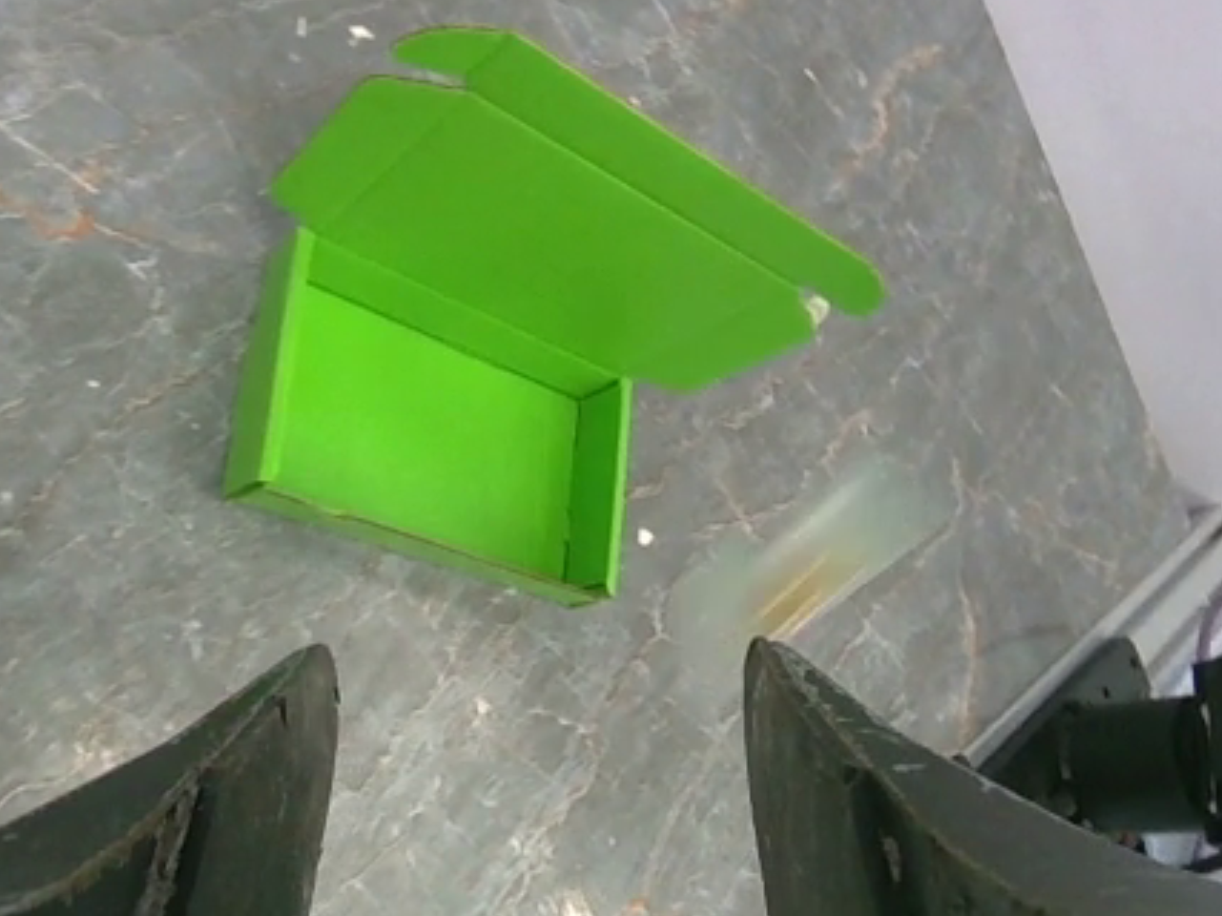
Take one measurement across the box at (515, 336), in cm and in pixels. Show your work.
Real size ≈ 13.8 cm
Opposite edges: (381, 543), (654, 124)
Size in the image = √((654 − 381)² + (543 − 124)²) = 500 px
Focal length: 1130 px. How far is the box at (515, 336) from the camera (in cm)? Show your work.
Distance from the camera = focal length × real size ÷ size in the image = 1130 × 13.8 ÷ 500 = 31.2 cm
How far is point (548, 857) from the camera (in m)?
0.36
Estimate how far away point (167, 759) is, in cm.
10.4
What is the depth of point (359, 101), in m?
0.27
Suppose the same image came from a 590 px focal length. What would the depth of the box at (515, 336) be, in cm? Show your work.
Distance from the camera = focal length × real size ÷ size in the image = 590 × 13.8 ÷ 500 = 16.3 cm
